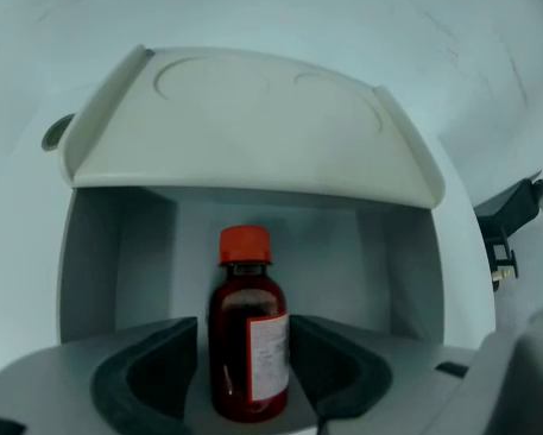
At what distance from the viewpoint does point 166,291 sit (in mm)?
97

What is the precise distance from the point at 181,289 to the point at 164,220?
49 millimetres

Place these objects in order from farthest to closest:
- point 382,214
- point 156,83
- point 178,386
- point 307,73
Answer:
point 382,214
point 307,73
point 156,83
point 178,386

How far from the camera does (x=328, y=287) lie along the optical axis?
0.132 metres

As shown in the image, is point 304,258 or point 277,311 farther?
point 304,258

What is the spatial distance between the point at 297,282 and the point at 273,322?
53 millimetres

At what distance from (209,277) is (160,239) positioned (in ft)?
0.139

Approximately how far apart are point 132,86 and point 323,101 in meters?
0.123

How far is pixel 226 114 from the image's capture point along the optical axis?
0.086 m

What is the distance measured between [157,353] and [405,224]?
188 millimetres

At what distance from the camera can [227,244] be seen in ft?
0.349

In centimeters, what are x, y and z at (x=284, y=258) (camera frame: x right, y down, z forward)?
(1.0, 3.0, 13.0)

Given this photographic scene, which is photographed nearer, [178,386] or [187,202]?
[178,386]

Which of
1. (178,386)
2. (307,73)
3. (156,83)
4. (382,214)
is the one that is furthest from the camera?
(382,214)

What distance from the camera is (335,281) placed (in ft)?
0.444

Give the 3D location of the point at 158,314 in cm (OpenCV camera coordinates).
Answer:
(-7.0, 6.1, 8.9)

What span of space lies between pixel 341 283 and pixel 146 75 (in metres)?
0.205

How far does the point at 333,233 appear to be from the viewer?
0.483ft

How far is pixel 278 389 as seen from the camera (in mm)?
66

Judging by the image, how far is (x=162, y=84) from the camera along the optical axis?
8.3 centimetres

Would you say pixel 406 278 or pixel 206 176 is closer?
pixel 206 176

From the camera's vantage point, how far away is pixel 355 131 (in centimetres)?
11.0

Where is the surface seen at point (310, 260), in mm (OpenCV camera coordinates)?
(30, 33, 134)
